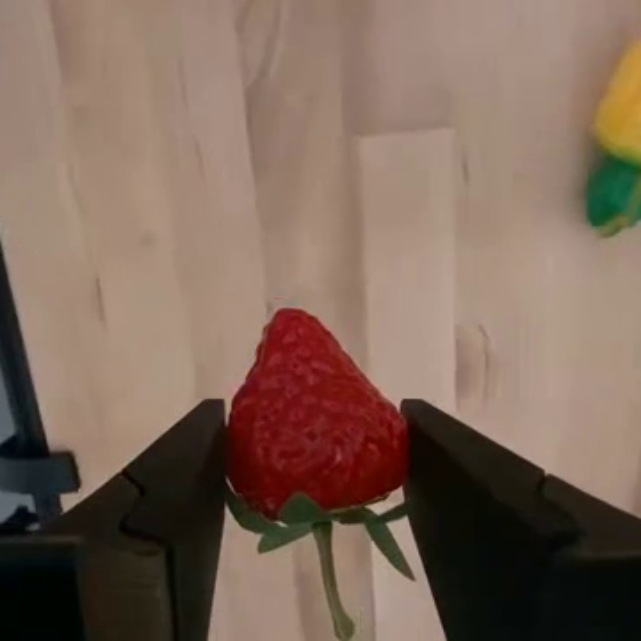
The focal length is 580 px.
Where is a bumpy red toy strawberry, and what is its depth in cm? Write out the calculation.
Location: (316, 428)
Edge pixels: (252, 530), (390, 404)
Apparent size = √((390 − 252)² + (530 − 404)²) = 187 px
True size ≈ 2.9 cm
Distance from the camera = focal length × true size / apparent size = 580 × 2.9 / 187 = 9.0 cm
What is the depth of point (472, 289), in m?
0.27
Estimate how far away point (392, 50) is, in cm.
24.9
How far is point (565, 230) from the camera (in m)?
0.25
